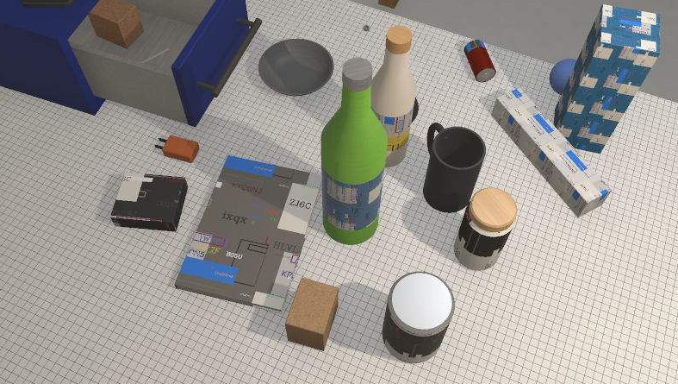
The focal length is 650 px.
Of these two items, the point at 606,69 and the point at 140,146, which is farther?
the point at 140,146

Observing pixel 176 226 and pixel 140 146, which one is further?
pixel 140 146

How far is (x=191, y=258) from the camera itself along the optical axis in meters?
0.852

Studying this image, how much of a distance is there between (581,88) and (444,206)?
0.776 ft

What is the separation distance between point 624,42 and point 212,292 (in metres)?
0.593

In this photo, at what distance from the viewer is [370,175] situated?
745mm

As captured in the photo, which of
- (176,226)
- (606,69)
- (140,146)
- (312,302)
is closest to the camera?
(312,302)

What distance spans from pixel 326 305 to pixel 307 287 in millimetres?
32

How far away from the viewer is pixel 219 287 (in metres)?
0.831

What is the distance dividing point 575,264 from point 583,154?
0.184 metres

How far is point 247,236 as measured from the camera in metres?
0.871

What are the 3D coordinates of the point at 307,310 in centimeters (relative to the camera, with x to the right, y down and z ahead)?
(-3.7, 13.8, 76.5)

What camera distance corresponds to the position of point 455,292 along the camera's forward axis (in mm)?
844

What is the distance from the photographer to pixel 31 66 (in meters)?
0.937

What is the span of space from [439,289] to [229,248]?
0.955ft

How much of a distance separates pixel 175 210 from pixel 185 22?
36.2 centimetres

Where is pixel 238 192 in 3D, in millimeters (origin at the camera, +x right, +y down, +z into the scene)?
(-140, 0, 907)

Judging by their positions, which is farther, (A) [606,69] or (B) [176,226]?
(B) [176,226]

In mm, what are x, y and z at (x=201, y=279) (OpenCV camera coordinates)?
(-176, 111, 837)

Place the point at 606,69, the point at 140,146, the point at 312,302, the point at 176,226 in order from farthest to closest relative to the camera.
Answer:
1. the point at 140,146
2. the point at 176,226
3. the point at 606,69
4. the point at 312,302

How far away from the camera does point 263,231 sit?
0.874 meters

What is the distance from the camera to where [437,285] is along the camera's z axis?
0.729 meters

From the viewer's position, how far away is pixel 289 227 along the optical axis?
87.8cm
